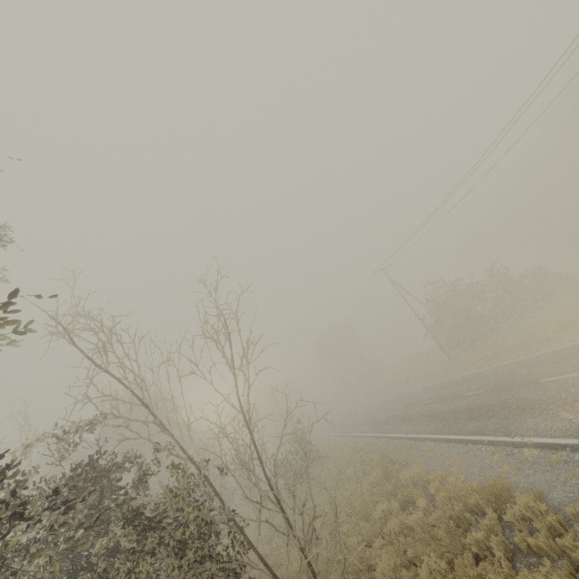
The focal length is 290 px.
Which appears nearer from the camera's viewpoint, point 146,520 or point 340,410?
point 146,520

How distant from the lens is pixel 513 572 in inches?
221

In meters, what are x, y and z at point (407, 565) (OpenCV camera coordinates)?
(3.08, 7.20, 7.55)

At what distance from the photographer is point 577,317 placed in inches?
645

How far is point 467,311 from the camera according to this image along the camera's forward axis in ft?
89.9

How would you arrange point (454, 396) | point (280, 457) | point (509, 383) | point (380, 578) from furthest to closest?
point (280, 457) → point (454, 396) → point (509, 383) → point (380, 578)

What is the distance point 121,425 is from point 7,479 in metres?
3.65

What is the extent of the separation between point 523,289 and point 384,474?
68.7 feet

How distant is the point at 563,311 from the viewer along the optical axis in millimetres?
19906

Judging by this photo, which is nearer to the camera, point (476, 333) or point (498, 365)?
point (498, 365)

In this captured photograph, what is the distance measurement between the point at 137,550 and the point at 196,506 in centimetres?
148

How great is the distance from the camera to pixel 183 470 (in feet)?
24.0

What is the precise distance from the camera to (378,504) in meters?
11.1

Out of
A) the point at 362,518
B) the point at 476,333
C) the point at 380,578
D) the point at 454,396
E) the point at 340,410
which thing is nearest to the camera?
the point at 380,578

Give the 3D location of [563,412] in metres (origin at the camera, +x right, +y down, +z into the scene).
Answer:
(8.37, 3.75, 8.85)

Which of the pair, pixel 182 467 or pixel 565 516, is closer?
pixel 565 516
